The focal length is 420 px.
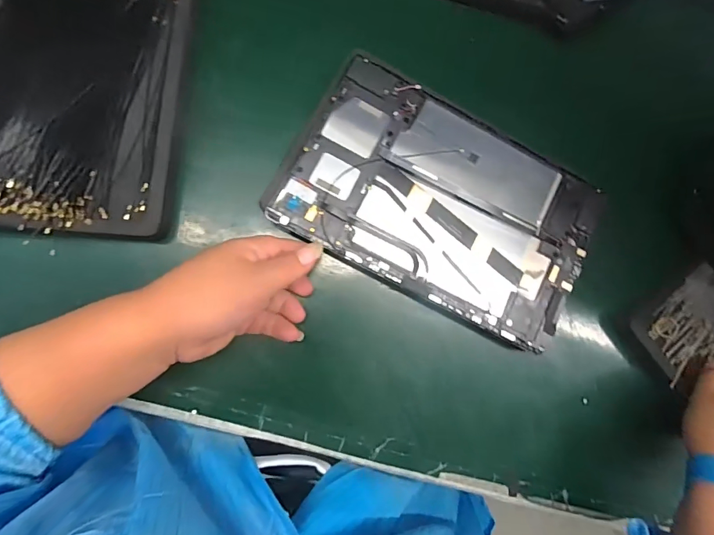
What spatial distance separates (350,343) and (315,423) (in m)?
0.065

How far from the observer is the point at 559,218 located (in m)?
0.329

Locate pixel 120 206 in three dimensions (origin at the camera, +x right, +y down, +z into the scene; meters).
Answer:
(-0.172, -0.046, 0.320)

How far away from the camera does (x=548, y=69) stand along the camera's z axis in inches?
16.11

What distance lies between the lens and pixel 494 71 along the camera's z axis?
456mm

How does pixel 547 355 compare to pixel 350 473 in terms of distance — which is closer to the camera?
pixel 350 473

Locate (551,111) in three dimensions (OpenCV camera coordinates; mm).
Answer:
(209, -168, 425)

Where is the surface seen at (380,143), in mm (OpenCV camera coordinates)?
(20, -99, 325)

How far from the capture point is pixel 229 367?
1.095ft

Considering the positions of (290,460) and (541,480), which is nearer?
(290,460)

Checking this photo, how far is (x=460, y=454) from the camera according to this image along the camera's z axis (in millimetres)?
343

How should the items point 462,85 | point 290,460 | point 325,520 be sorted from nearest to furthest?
1. point 325,520
2. point 290,460
3. point 462,85

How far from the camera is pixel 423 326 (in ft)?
1.138

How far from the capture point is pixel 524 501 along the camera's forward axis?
0.342 metres

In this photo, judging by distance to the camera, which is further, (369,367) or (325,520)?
(369,367)

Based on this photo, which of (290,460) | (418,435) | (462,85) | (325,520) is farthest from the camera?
(462,85)

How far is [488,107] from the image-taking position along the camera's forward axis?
474 millimetres

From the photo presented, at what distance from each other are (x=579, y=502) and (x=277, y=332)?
0.286 meters

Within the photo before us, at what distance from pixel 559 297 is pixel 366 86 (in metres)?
0.229

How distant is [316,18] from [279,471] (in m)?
0.497

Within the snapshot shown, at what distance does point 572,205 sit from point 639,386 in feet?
0.538

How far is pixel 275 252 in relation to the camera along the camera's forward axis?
30.3 centimetres
